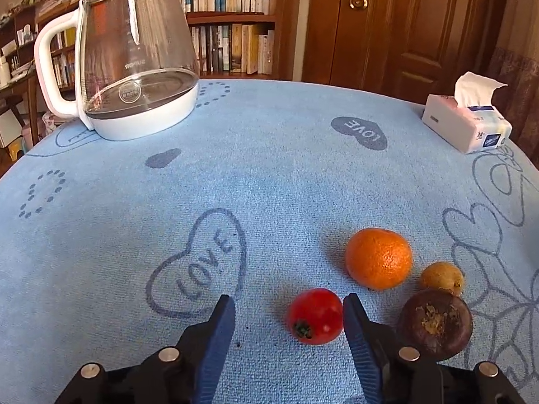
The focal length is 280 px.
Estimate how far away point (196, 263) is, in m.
0.16
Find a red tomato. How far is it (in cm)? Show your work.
Position in the image: (316, 317)
Edge pixels: (313, 288), (313, 345)
Apparent span = 345 - 288 = 57 px
True span ≈ 2.7 cm
Distance from the camera = focal length × true span / apparent span = 280 × 2.7 / 57 = 13.3 cm
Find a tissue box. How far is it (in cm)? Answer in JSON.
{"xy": [468, 126], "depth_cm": 27.8}
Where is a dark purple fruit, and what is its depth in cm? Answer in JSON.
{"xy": [435, 323], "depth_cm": 12.4}
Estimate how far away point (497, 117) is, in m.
0.29
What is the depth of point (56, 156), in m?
0.22
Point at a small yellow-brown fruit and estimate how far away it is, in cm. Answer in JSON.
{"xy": [442, 277], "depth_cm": 14.3}
